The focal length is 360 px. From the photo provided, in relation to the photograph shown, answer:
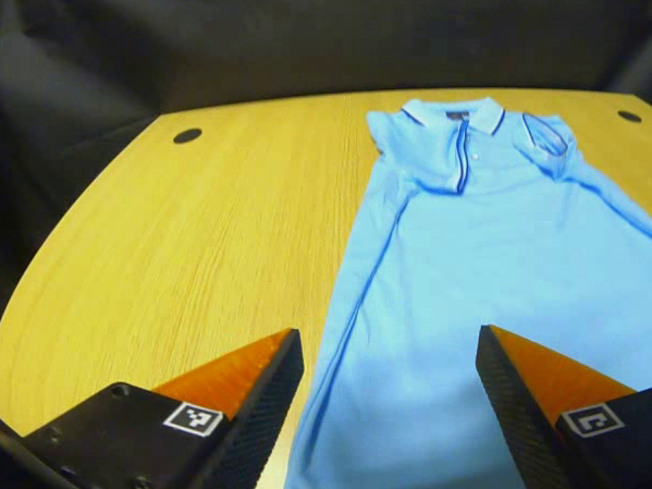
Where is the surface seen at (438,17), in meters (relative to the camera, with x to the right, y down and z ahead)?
(0.176, -0.438, 0.453)

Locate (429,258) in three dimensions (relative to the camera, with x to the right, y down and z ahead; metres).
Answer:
(0.089, 0.015, 0.294)

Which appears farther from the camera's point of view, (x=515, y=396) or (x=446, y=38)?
(x=446, y=38)

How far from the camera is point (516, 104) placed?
49.6 cm

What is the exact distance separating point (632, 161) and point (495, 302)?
0.35m

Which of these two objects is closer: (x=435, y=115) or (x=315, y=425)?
(x=315, y=425)

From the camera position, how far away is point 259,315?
0.915ft

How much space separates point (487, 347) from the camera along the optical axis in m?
0.13

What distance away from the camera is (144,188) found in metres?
0.44

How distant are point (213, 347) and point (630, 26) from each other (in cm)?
92.8

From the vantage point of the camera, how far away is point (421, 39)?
0.49 m

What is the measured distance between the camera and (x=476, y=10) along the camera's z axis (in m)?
0.43

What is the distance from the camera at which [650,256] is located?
0.24 meters

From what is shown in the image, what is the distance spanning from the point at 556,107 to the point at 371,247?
486mm

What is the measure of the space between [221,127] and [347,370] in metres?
0.50

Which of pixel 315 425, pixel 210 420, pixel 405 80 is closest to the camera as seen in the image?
pixel 210 420

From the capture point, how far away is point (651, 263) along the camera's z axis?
23.7cm

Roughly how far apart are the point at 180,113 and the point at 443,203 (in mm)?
592

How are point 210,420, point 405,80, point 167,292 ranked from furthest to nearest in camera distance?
point 405,80 > point 167,292 > point 210,420

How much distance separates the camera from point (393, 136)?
452 millimetres

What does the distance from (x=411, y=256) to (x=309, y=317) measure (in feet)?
0.35

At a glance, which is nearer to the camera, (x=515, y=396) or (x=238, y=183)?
(x=515, y=396)

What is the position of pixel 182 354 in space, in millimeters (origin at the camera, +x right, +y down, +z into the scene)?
(-120, 104, 256)
